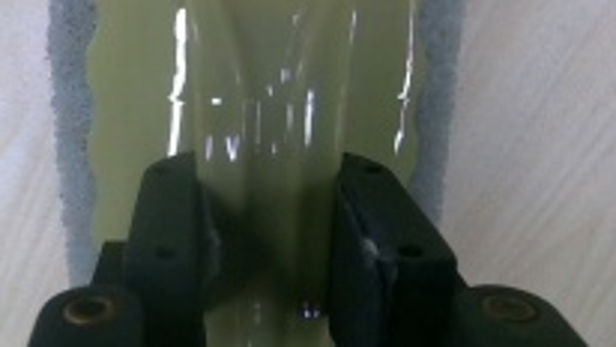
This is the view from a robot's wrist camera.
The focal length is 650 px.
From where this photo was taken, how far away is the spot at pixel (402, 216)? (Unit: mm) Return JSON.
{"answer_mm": 88}
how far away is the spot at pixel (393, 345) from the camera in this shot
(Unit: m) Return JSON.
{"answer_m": 0.080}
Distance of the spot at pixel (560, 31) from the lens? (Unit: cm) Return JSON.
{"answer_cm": 20.2}
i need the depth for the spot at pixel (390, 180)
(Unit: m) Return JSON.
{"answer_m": 0.098}
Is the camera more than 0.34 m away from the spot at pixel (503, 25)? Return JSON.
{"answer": false}
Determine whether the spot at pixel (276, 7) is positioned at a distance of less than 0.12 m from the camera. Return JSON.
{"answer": true}
